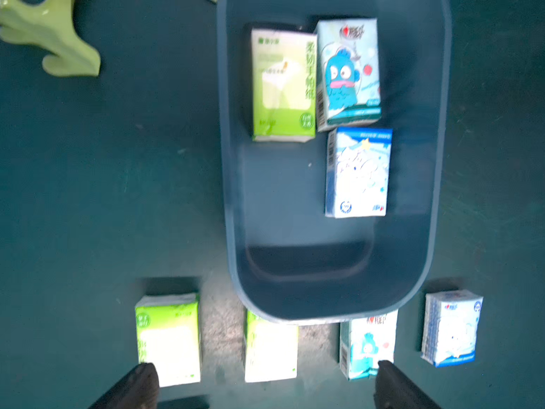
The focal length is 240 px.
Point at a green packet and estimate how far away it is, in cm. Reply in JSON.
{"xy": [282, 84], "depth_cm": 18.4}
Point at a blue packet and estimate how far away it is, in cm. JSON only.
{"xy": [348, 70], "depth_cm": 19.1}
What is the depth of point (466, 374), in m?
0.302
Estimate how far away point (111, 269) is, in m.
0.215
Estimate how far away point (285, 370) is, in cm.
23.1
